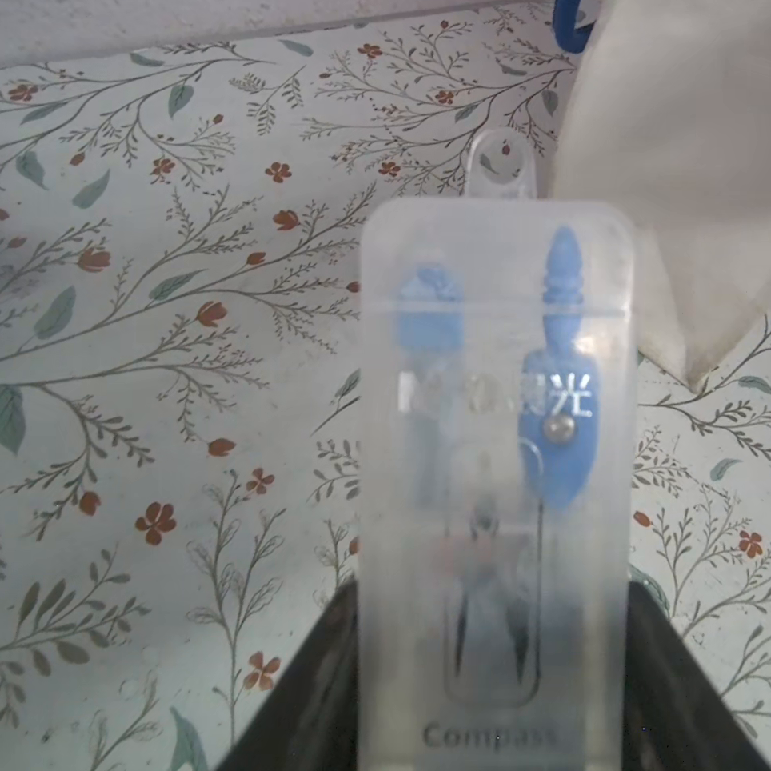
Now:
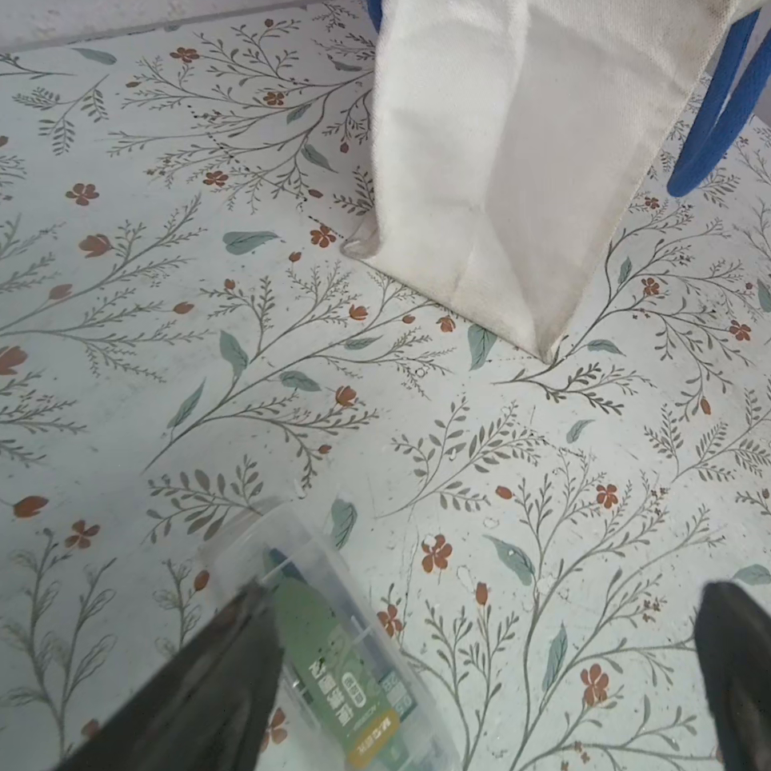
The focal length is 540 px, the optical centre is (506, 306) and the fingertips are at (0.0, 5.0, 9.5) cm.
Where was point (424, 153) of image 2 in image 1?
[608, 162]
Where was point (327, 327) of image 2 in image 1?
[480, 324]
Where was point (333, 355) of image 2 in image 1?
[482, 352]
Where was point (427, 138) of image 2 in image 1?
[614, 147]
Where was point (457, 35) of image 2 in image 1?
[665, 47]
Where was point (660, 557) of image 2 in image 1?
out of view
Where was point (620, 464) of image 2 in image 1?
[767, 513]
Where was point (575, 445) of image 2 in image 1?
[719, 484]
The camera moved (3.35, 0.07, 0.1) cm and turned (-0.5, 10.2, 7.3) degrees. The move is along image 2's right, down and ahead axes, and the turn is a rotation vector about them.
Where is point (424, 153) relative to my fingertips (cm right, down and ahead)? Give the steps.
In image 1: (608, 162)
Lens distortion: small
With the camera's turn undone = (608, 162) rotated by (0.5, -10.2, -7.3) degrees = (492, 153)
Shift in x = 492 − 424 = 68 px
Pixels from centre = 492 − 506 = -14 px
Depth = (focal length × move right − pixels from centre × move ahead) ÷ shift = (540 × 3.35 − (-14) × 0.1) ÷ 68 = (1809 − (-1.4)) ÷ 68 = 1810.4 ÷ 68 = 26.6 cm
Right of the camera ≈ -4.0 cm
Down from the camera ≈ -7.0 cm
From the fingertips = (right, down, depth) − fingertips = (-4.0, -7.0, 26.6) − (0.0, 5.0, 9.5) = (-4.0, -12.0, 17.1) cm
Would closing now pinch that exact spot? no
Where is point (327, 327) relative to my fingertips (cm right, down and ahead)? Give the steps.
In image 1: (480, 324)
Lens distortion: small
With the camera's turn undone = (480, 324) rotated by (0.5, -10.2, -7.3) degrees = (384, 329)
Shift in x = 384 − 327 = 57 px
Pixels from centre = 384 − 506 = -122 px
Depth = (focal length × move right − pixels from centre × move ahead) ÷ shift = (540 × 3.35 − (-122) × 0.1) ÷ 57 = (1809 − (-12.2)) ÷ 57 = 1821.2 ÷ 57 = 32.0 cm
Right of the camera = (x − centre x) × depth ÷ focal length = (327 − 506) × 32.0 ÷ 540 = -10.6 cm
Down from the camera = (y − centre y) × depth ÷ focal length = (327 − 306) × 32.0 ÷ 540 = 1.2 cm
From the fingertips = (right, down, depth) − fingertips = (-10.6, 1.2, 32.0) − (0.0, 5.0, 9.5) = (-10.6, -3.8, 22.5) cm
Would closing now pinch that exact spot? no
